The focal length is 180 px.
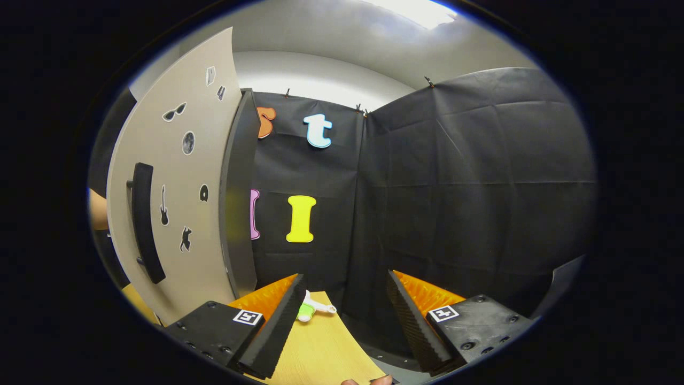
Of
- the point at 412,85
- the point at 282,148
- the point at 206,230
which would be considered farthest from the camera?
the point at 412,85

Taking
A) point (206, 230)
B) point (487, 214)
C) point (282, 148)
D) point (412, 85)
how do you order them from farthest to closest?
point (412, 85), point (282, 148), point (487, 214), point (206, 230)

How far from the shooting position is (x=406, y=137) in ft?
2.524

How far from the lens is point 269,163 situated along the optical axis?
826 mm

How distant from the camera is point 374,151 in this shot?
0.962 m

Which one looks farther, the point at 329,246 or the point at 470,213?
the point at 329,246

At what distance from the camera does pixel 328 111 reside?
3.124ft

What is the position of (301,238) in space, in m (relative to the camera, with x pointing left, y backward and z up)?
(0.233, -0.930, -0.269)

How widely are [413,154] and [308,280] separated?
3.308 feet

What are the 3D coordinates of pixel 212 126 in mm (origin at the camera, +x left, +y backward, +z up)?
(271, -255, 165)

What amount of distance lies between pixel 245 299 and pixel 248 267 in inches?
23.68

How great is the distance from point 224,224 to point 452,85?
3.442 ft

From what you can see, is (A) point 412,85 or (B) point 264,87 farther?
(A) point 412,85

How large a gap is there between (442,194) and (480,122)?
1.213 ft

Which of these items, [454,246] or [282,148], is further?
[282,148]

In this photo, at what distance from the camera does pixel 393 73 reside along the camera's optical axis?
1.245 meters

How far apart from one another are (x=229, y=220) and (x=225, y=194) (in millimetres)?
84

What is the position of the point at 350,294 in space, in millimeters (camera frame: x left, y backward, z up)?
(-51, -1031, -779)

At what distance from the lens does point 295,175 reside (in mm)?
894

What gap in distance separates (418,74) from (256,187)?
180.6 cm

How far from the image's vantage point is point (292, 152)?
0.878m

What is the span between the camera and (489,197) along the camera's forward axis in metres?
0.434

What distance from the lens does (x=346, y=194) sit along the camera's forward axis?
1.035 metres
